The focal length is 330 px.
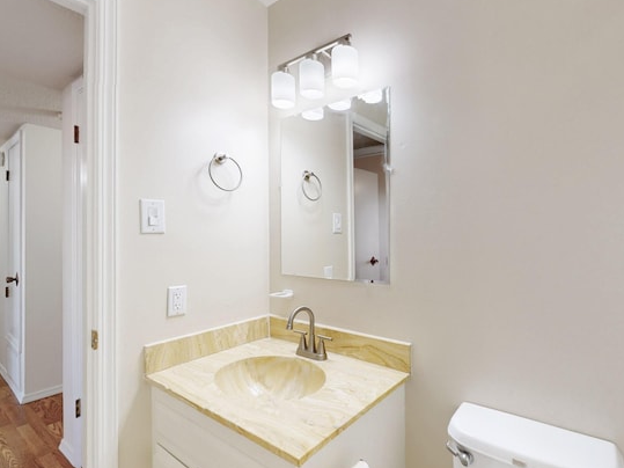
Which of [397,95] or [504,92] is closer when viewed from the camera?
[504,92]

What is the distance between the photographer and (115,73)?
1104 mm

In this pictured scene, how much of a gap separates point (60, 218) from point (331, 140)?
7.89 feet

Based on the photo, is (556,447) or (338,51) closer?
(556,447)

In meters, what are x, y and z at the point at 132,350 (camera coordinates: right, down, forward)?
(-0.64, 0.41, 1.15)

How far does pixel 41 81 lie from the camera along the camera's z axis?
2.02 meters

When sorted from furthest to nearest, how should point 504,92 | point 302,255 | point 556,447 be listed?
point 302,255 > point 504,92 > point 556,447

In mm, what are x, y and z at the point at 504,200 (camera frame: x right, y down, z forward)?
(596, -104, 1070)

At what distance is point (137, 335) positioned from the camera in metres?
1.17

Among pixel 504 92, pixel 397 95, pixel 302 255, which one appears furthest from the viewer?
pixel 302 255

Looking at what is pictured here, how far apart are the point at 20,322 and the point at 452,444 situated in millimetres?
3136

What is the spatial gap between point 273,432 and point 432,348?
64 centimetres

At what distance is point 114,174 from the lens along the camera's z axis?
1093 mm

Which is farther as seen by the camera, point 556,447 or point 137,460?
point 137,460

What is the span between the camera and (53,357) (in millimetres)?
2629

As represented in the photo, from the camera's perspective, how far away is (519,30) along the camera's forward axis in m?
1.04

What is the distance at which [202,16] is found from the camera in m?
1.39

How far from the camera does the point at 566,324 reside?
982mm

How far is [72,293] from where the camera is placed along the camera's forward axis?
1909 millimetres

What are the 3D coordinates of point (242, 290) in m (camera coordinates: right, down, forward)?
(-0.33, 0.26, 1.56)

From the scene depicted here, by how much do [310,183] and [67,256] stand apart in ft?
5.19

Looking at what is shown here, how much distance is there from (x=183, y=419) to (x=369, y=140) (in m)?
1.21

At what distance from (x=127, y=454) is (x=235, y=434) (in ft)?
1.81
